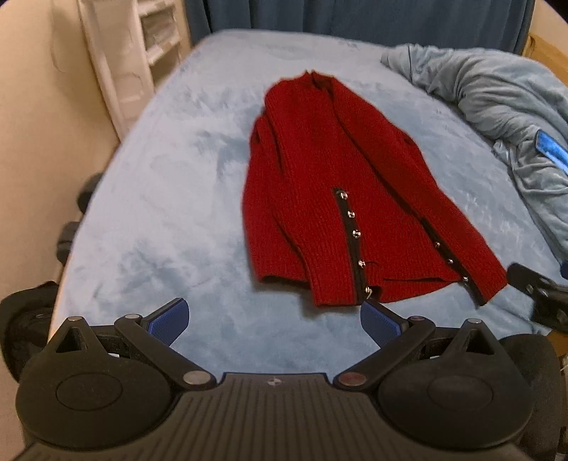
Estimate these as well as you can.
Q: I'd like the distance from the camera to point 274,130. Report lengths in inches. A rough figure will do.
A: 19 inches
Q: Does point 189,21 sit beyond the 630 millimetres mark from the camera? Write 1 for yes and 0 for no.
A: 1
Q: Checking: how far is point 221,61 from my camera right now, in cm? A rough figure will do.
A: 79 centimetres
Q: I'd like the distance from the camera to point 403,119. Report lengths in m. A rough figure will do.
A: 0.62 metres
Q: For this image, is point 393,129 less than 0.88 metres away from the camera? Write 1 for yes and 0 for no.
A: 1
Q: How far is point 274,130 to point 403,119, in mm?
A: 398 millimetres
